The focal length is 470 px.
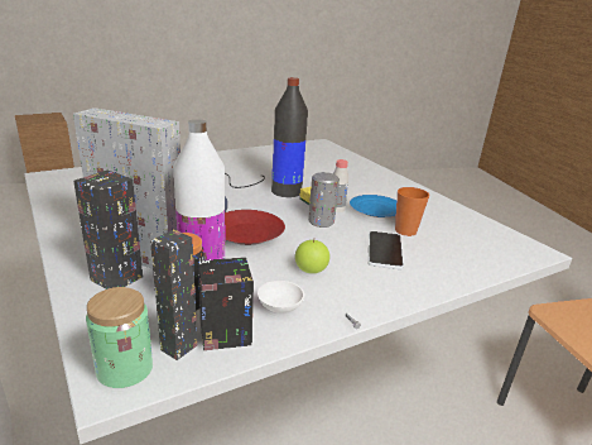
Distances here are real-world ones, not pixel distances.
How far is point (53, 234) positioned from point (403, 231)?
2.662ft

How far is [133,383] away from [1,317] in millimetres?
1873

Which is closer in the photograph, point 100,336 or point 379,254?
point 100,336

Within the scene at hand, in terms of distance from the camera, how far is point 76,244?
1006 millimetres

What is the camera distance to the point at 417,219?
112.2 centimetres

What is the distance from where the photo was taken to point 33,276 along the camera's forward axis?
96.16 inches

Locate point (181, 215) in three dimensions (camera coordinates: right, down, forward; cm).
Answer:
(-20.2, -1.2, 82.0)

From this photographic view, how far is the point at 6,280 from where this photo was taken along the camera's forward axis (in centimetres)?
239.5

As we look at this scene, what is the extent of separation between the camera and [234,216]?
45.13 inches

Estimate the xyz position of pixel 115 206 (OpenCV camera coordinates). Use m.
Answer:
(-0.312, -0.027, 0.804)

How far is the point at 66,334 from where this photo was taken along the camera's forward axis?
745mm

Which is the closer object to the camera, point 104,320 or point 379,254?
point 104,320

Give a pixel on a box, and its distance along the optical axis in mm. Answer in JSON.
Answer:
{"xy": [109, 228], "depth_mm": 804}

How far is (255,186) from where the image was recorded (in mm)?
1374

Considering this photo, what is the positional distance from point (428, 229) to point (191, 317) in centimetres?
69.7

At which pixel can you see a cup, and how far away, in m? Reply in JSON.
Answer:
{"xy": [410, 210], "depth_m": 1.107}

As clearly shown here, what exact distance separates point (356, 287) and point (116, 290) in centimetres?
46.4

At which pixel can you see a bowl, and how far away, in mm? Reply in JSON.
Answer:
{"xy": [280, 296], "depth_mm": 874}

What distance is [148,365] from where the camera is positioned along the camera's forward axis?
66.5 centimetres
